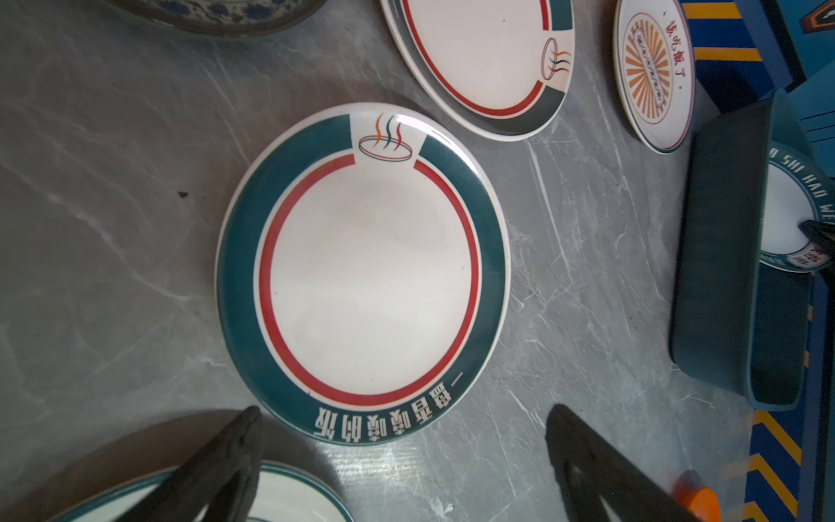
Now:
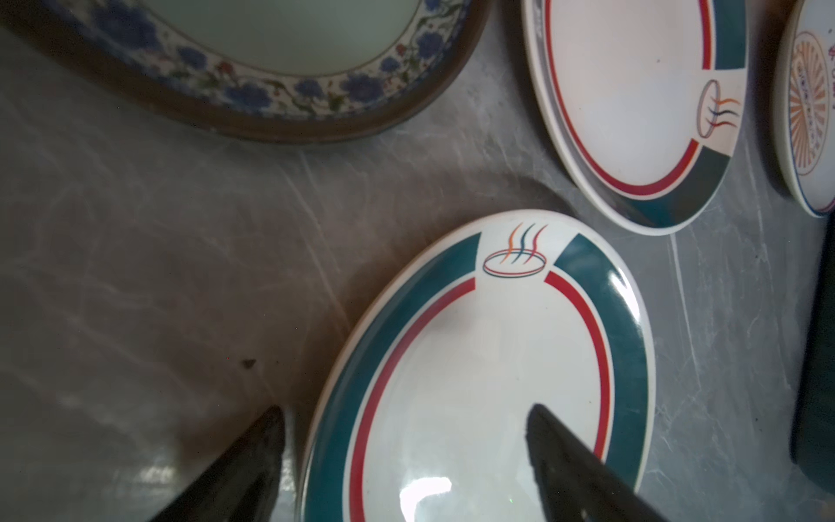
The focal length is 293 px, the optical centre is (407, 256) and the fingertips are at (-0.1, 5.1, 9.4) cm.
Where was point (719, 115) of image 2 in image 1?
[557, 64]
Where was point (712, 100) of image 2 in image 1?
[551, 52]
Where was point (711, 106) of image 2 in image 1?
[551, 57]
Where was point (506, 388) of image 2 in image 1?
[390, 245]
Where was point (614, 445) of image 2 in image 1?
[481, 301]
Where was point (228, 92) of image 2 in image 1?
[160, 3]
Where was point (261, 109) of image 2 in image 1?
[182, 15]
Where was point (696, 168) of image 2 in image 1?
[541, 100]
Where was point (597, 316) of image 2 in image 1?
[461, 201]
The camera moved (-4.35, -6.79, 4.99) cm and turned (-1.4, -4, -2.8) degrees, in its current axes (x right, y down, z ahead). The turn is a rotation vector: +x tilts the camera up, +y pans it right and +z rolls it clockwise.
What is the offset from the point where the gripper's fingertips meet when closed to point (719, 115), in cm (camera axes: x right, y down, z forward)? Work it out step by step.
Same point in image 1: (557, 64)
Lens distortion: small
Corrected for the turn = (557, 64) rotated by (1.4, 4, 2.8) degrees = (597, 54)
Shift in x = 597 - 719 = -122 px
Pixels from centre = 597 - 407 = 190 px
Depth = (focal length * move right - pixels from centre * move ahead) / shift = (293 * (-4.35) - 190 * 4.99) / (-122) = (-1274.55 - 948.1) / (-122) = -2222.65 / (-122) = 18.2 cm
Right of the camera: about 19.5 cm
Down from the camera: about -8.2 cm
From the fingertips = (right, down, depth) - fingertips = (19.5, -8.2, 18.2) - (-0.1, 5.1, 9.4) = (19.6, -13.3, 8.8) cm
Between the fingers? no
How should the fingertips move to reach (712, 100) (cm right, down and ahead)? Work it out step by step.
Same point in image 1: (551, 52)
Lens distortion: small
Corrected for the turn = (551, 52) rotated by (1.4, 4, 2.8) degrees = (591, 41)
Shift in x = 591 - 712 = -121 px
Pixels from centre = 591 - 407 = 184 px
Depth = (focal length * move right - pixels from centre * move ahead) / shift = (293 * (-4.35) - 184 * 4.99) / (-121) = (-1274.55 - 918.16) / (-121) = -2192.71 / (-121) = 18.1 cm
Right of the camera: about 18.9 cm
Down from the camera: about -9.0 cm
From the fingertips = (right, down, depth) - fingertips = (18.9, -9.0, 18.1) - (-0.1, 5.1, 9.4) = (19.0, -14.1, 8.7) cm
Between the fingers? no
